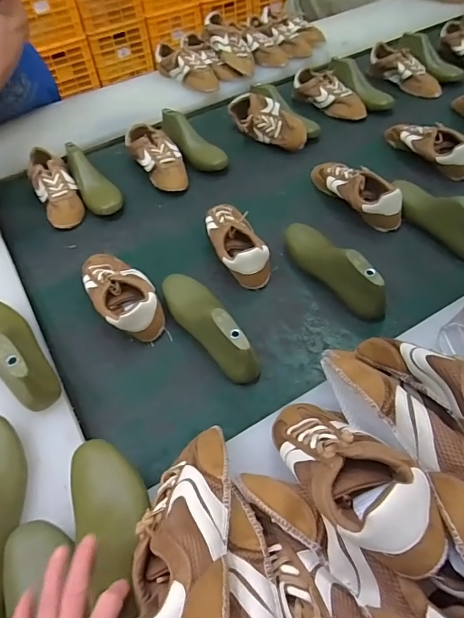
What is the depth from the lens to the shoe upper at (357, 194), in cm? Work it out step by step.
Opposite edges: (315, 166), (400, 225)
Real size parallel to the image plane ≈ 20.7 cm
Apparent size = sqrt((400 - 315)^2 + (225 - 166)^2) = 103 px
Focal length ≈ 430 px
Distance = focal length * real size / apparent size = 430 * 20.7 / 103 = 86.4 cm
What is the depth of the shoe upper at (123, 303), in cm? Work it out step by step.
Opposite edges: (81, 272), (165, 321)
Real size parallel to the image plane ≈ 16.6 cm
Apparent size = sqrt((165 - 81)^2 + (321 - 272)^2) = 97 px
Distance = focal length * real size / apparent size = 430 * 16.6 / 97 = 73.6 cm
